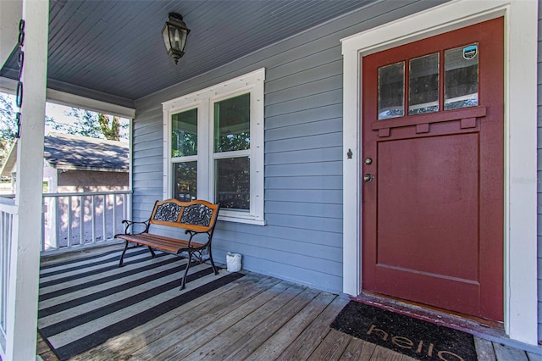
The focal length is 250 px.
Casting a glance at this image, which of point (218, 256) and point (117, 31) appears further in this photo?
point (218, 256)

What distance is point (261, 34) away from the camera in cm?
247

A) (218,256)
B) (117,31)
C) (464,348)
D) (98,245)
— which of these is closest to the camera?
(464,348)

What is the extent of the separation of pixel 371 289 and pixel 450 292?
0.56 metres

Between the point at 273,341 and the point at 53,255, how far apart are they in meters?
3.55

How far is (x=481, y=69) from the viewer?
170 cm

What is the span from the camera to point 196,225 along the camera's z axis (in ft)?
9.41

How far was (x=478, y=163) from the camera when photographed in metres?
1.71

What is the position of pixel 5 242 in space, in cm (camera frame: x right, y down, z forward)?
(-167, 39, 156)

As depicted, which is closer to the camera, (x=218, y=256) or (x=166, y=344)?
(x=166, y=344)

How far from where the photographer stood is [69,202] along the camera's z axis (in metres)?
3.71

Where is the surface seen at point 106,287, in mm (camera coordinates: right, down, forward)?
(-1578, 1026, 2373)

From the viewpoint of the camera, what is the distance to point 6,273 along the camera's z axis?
59.9 inches

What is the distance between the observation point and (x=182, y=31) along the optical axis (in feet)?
7.19

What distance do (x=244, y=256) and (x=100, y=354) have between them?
1602mm

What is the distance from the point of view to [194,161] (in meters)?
3.53

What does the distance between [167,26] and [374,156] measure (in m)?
2.09

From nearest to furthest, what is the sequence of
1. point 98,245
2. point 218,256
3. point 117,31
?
point 117,31, point 218,256, point 98,245

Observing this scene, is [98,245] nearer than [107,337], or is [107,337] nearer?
[107,337]

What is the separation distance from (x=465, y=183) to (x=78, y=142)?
10185 mm

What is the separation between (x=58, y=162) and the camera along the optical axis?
19.6 ft

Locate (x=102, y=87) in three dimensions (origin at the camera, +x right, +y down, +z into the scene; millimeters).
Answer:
(-2608, -1439, 3844)

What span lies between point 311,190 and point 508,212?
1.39 metres
